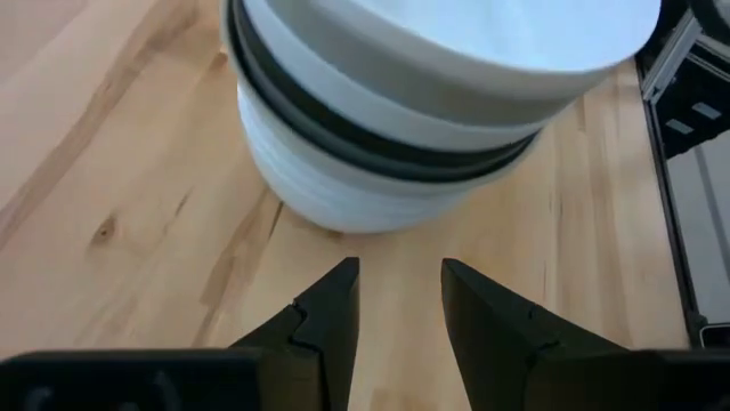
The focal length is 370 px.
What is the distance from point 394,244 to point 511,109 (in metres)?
0.15

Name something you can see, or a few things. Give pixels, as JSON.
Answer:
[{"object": "dark band", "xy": [364, 134]}]

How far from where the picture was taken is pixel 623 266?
329 mm

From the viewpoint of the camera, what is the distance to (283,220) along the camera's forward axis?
0.24 metres

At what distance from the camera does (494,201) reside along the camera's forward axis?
30.7cm

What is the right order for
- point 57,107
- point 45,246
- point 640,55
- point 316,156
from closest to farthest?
point 316,156, point 45,246, point 57,107, point 640,55

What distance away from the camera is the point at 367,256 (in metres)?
0.25

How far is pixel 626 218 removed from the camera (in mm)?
357

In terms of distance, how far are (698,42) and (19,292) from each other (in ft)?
2.57

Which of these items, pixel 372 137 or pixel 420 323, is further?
pixel 420 323

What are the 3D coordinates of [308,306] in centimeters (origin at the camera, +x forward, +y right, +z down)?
(7.2, -1.2, 1.9)

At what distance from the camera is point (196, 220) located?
0.722ft

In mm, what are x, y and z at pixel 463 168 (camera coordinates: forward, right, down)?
(150, 39, -17)

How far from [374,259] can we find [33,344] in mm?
182

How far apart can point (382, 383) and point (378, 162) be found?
143mm

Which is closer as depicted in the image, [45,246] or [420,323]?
[45,246]

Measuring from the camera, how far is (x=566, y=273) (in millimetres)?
303

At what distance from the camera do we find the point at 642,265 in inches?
13.34
